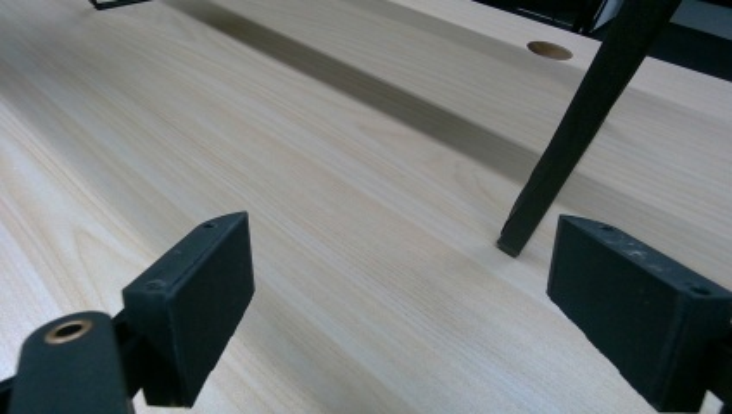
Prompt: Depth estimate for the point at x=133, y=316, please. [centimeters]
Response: Estimated at 6.3 cm.

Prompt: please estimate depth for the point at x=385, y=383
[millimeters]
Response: The point at x=385, y=383 sits about 185 mm away.

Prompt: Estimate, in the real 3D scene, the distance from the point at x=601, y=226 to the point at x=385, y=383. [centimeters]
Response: Around 13.4 cm.

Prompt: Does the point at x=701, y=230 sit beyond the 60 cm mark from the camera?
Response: no

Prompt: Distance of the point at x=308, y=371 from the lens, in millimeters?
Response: Roughly 185 mm from the viewpoint.

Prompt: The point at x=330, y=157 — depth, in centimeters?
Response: The camera is 31.0 cm from the point at x=330, y=157.

